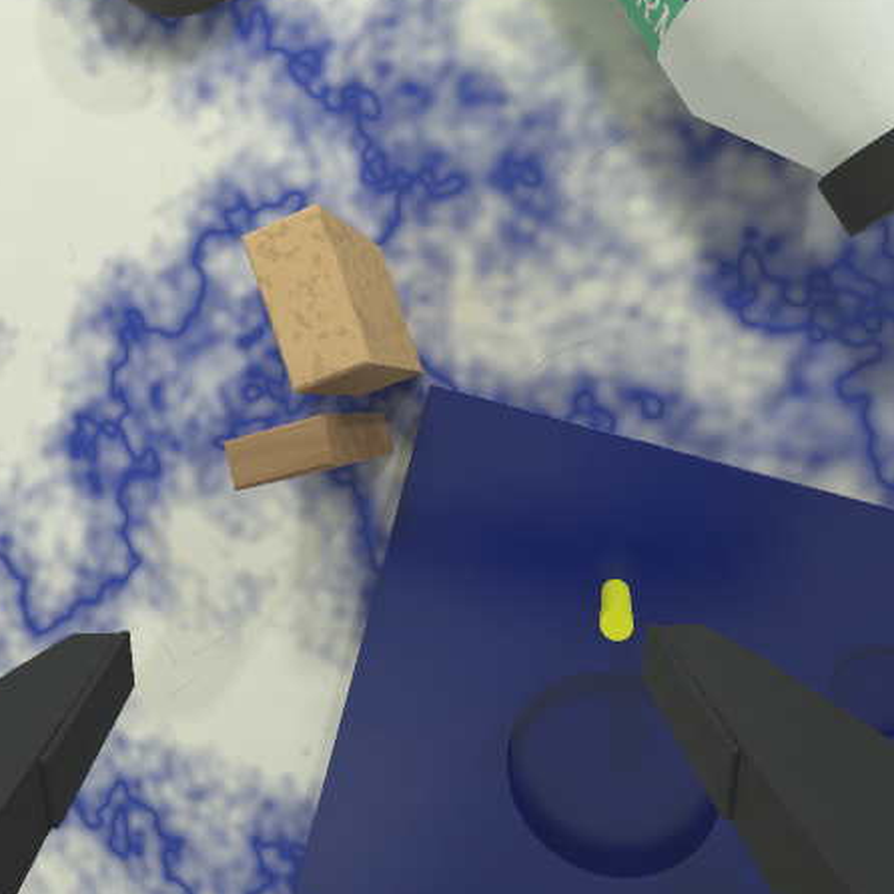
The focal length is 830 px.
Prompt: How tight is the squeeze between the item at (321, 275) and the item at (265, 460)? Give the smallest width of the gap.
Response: 0.006 metres

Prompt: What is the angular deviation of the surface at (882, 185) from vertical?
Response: 50°

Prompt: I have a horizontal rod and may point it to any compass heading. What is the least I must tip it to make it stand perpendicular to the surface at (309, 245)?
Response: 90°

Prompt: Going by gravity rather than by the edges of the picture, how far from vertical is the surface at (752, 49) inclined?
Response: 40°

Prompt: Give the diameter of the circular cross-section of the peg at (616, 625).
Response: 0.007 metres

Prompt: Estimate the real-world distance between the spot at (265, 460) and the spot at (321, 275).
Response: 0.041 metres

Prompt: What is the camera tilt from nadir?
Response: 11°

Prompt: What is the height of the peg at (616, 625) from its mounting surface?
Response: 0.031 metres

